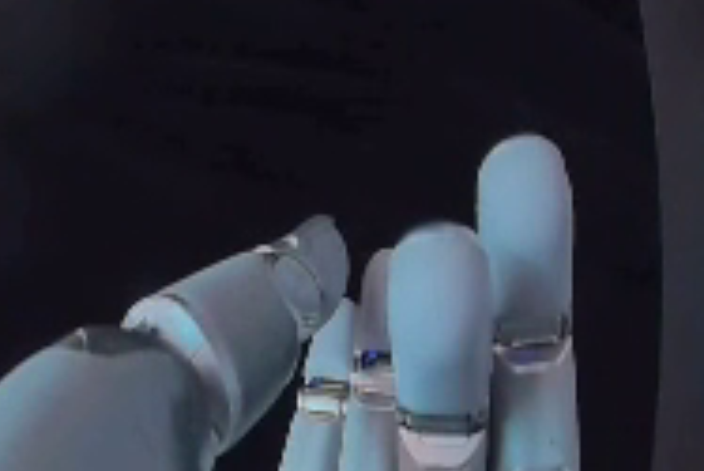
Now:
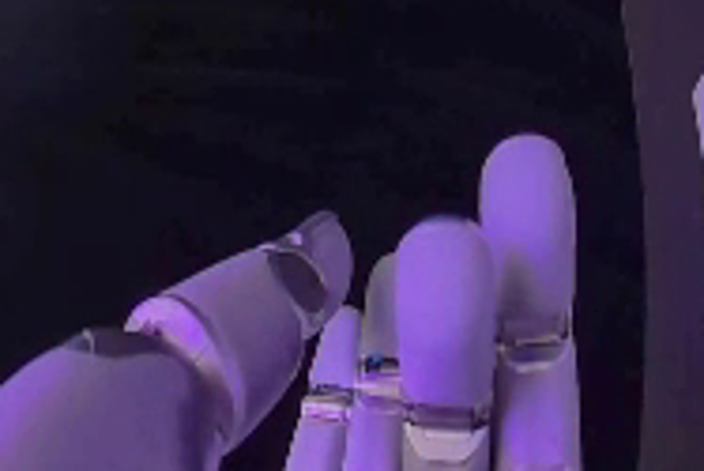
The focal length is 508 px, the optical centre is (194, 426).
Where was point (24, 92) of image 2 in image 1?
[38, 81]
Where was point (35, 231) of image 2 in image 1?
[48, 219]
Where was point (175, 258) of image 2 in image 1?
[181, 252]
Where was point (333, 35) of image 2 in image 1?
[348, 33]
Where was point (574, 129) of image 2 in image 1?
[576, 132]
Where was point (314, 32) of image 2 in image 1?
[329, 29]
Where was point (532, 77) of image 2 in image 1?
[546, 80]
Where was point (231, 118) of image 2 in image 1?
[245, 112]
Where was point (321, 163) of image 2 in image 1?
[334, 160]
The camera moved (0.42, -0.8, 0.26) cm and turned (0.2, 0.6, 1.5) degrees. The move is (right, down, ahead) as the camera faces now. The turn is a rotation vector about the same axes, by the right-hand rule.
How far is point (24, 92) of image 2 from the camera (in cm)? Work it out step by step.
Same point in image 1: (38, 81)
Lens distortion: too large to triangulate
Depth ≈ 107.3 cm
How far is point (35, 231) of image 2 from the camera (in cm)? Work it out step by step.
Same point in image 1: (48, 219)
Lens distortion: too large to triangulate
Depth ≈ 91.5 cm
